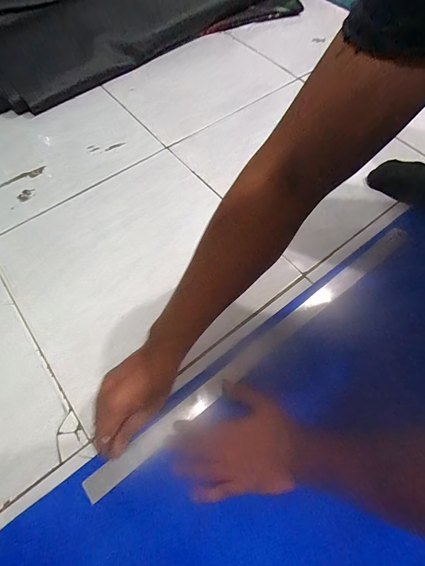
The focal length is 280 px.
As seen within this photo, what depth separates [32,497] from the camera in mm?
310

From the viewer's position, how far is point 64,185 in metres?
0.550

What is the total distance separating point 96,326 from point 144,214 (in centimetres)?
22.5

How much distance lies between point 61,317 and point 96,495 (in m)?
0.248

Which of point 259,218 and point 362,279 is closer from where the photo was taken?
point 259,218

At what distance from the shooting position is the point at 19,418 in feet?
1.159

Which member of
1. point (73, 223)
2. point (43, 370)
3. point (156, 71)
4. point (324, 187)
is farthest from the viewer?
point (156, 71)

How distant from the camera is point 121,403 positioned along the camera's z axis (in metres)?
0.281

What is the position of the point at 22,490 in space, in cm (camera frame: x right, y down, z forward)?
(-23.1, 25.3, 31.3)

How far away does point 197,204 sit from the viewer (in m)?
0.525

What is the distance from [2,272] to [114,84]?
526mm

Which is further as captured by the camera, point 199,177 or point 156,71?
point 156,71

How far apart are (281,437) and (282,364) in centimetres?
9.8

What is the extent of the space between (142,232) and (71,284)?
149 millimetres

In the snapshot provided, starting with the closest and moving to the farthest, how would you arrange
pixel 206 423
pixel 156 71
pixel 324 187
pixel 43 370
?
pixel 324 187
pixel 206 423
pixel 43 370
pixel 156 71

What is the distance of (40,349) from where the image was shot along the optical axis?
1.293 ft

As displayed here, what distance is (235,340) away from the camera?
41.0cm

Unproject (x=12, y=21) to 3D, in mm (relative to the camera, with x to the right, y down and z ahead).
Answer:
(-469, -608, 676)

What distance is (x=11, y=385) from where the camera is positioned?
37.3 cm

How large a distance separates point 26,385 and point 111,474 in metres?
0.172

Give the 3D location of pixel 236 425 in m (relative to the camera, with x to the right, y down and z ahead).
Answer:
(0.030, 0.178, 0.332)

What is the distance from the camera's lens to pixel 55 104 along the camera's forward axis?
2.124 feet

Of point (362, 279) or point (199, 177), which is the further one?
point (199, 177)
